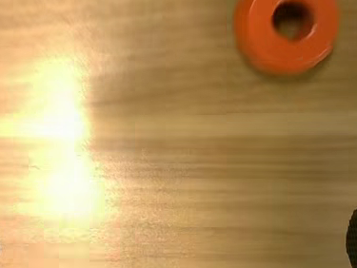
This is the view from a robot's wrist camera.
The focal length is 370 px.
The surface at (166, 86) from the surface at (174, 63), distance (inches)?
~0.4 inches
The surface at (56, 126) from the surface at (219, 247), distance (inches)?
~3.9 inches
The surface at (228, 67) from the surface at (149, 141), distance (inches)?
~2.0 inches
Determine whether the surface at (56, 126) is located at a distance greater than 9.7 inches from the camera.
no
